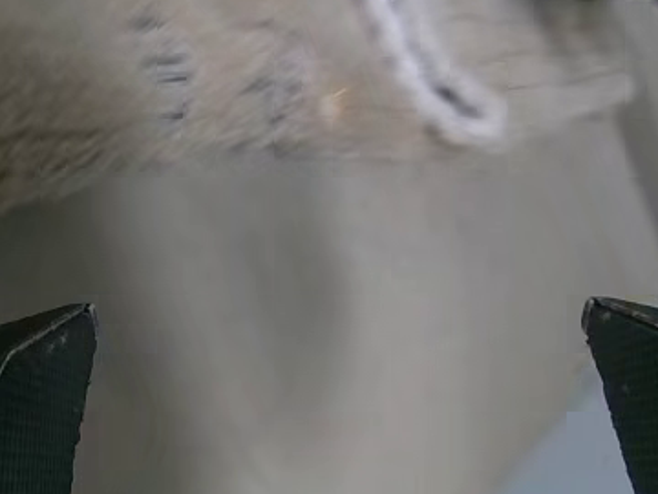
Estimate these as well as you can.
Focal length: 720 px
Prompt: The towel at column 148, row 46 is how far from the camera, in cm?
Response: 12.3 cm

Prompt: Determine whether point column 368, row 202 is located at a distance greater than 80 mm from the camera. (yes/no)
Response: yes

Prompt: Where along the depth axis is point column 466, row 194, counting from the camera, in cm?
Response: 22.6 cm

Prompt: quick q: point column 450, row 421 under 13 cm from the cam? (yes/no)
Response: no

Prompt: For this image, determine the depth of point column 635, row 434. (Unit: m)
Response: 0.090 m

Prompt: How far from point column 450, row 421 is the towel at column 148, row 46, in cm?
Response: 13.1 cm

